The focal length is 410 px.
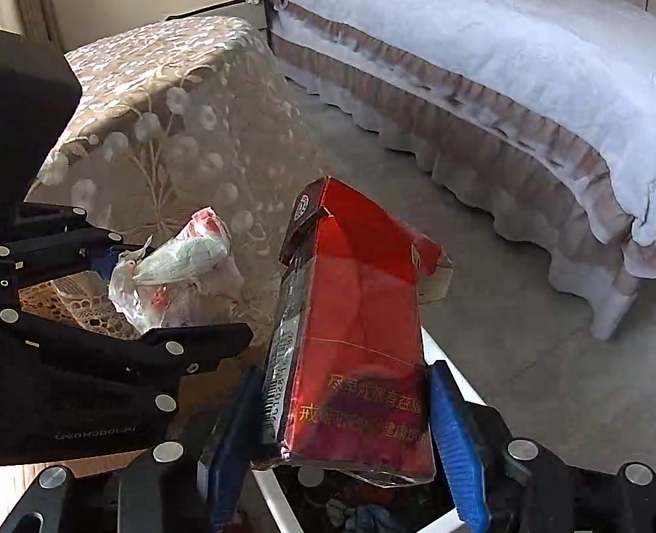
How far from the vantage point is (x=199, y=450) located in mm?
76

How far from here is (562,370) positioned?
63.2cm

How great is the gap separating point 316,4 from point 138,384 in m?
1.480

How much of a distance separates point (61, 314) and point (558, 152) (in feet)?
2.335

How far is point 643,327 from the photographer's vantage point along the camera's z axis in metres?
0.658

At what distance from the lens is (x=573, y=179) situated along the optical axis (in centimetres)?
57.0

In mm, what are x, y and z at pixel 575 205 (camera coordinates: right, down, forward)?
(429, -109, 611)

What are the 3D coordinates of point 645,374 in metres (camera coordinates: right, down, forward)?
(0.610, 0.206, 0.586)

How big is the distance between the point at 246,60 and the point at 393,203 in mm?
679

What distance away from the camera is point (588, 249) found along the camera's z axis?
61.0cm

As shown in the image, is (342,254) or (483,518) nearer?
(483,518)

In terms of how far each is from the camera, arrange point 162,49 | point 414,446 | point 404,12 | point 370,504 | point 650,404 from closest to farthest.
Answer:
point 414,446, point 162,49, point 370,504, point 650,404, point 404,12

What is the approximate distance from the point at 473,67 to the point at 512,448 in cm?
81.2

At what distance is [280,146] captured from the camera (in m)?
0.488

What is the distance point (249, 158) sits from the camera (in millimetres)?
443

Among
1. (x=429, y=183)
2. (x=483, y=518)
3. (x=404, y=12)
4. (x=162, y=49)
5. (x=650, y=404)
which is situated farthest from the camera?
(x=429, y=183)

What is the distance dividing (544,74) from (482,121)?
0.171 metres

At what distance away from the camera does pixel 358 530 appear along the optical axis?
17.20 inches

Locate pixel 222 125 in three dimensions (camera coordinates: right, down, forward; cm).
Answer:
(-9.6, -12.8, 34.8)

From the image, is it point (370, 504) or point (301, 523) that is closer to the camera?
point (301, 523)

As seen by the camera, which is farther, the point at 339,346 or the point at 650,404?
the point at 650,404

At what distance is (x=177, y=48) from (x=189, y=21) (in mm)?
240

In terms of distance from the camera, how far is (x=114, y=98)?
0.281 meters
